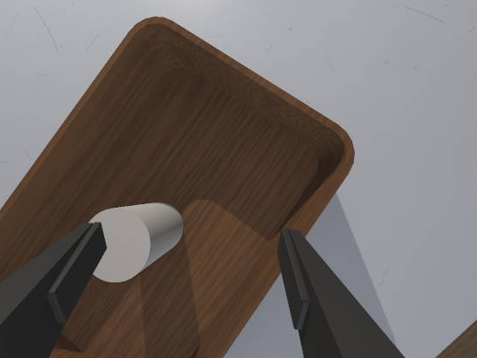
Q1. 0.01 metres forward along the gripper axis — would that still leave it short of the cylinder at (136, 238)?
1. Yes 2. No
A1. 1

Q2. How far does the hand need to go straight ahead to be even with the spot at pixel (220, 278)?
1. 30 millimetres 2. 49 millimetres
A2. 2

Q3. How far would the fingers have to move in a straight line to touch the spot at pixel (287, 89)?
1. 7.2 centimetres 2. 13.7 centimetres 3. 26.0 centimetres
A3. 2

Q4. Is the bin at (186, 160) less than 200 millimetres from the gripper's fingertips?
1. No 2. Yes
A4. 2

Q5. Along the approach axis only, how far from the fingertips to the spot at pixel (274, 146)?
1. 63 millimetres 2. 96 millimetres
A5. 2

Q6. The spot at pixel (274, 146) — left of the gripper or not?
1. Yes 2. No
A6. 2

